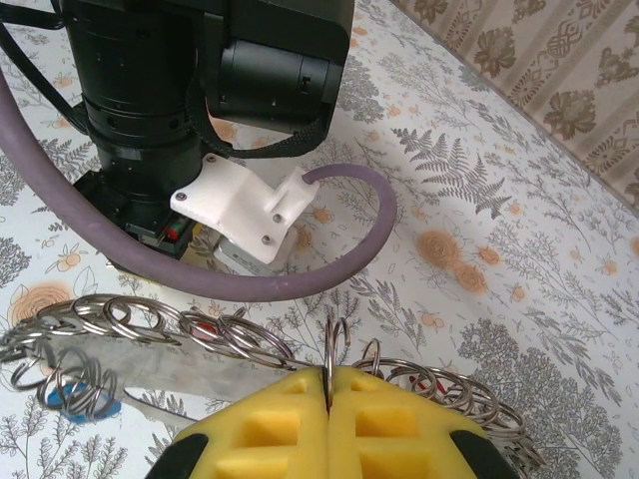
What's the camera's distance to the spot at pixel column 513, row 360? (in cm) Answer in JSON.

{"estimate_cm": 34.1}

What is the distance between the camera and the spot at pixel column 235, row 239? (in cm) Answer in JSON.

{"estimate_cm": 21.7}

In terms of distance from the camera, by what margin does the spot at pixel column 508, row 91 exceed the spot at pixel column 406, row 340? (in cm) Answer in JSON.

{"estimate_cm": 24.7}

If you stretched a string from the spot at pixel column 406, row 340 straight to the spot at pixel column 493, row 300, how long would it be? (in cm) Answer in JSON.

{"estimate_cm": 10.3}

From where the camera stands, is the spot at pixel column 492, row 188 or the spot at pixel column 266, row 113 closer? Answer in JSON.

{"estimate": "spot at pixel column 266, row 113"}

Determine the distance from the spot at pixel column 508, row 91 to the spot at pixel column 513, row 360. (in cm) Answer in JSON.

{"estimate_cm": 41.9}

